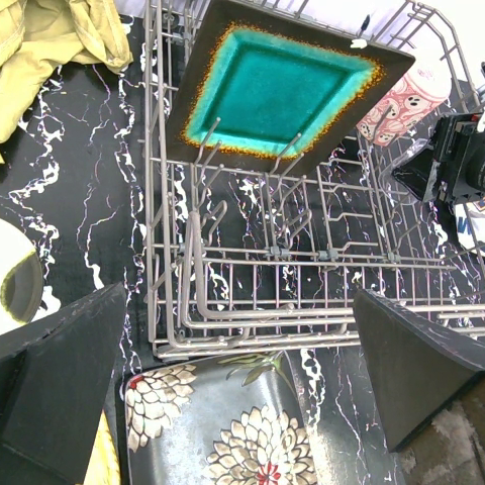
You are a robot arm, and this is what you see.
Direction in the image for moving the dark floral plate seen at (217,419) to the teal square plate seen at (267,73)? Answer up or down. Up.
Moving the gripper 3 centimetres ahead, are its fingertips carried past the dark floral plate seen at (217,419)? No.
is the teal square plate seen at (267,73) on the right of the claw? Yes.
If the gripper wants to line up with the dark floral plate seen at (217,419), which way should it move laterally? Left.
